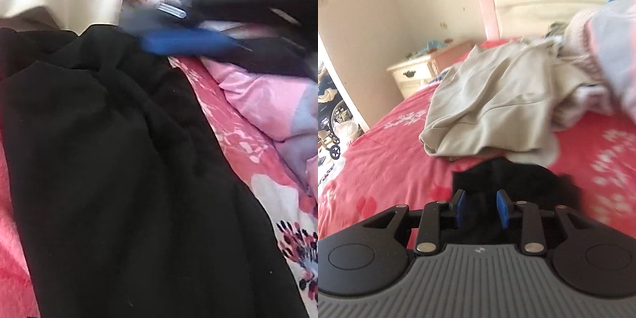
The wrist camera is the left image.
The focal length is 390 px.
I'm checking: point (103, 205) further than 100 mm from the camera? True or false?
True
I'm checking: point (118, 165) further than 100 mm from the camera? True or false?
True
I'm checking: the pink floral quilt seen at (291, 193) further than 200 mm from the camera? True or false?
True
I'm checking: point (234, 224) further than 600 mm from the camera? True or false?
False
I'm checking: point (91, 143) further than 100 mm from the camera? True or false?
True
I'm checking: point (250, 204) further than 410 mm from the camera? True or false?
False
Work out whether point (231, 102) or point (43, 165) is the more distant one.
Farther: point (231, 102)
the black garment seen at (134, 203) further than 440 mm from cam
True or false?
False
